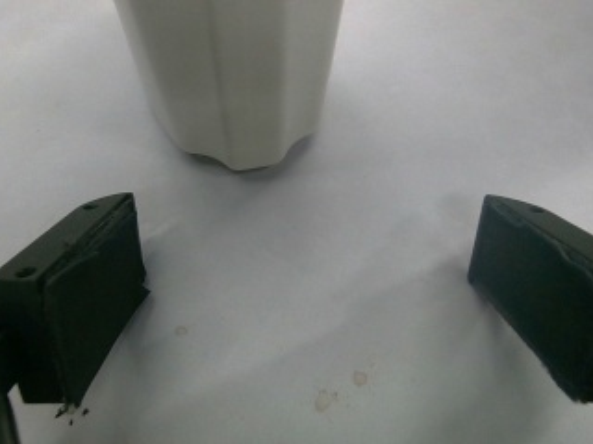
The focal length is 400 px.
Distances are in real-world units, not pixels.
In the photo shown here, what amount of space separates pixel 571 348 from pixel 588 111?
9.9 cm

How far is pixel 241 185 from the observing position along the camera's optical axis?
0.367 feet

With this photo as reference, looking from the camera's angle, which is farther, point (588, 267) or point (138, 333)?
point (138, 333)

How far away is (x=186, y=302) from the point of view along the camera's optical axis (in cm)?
9.7

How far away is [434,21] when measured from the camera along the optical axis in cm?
14.7

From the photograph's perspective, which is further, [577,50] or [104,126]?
[577,50]

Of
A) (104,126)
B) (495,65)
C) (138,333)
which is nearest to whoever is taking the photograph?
(138,333)

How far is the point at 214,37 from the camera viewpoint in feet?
0.237

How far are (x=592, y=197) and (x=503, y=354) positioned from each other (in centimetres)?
5.7

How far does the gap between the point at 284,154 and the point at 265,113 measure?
18 millimetres

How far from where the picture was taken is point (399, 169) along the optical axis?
118 mm

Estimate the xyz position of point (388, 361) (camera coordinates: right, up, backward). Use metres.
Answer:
(0.021, -0.032, -0.094)

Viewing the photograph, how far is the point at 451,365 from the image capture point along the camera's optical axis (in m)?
0.095

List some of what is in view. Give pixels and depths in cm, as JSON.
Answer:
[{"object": "blue pump", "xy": [230, 78], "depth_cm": 8.1}]

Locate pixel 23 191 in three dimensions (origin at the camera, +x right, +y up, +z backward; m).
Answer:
(-0.075, 0.008, -0.107)

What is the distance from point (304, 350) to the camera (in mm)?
94

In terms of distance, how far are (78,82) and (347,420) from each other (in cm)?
12.5

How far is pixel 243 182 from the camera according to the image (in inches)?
4.43
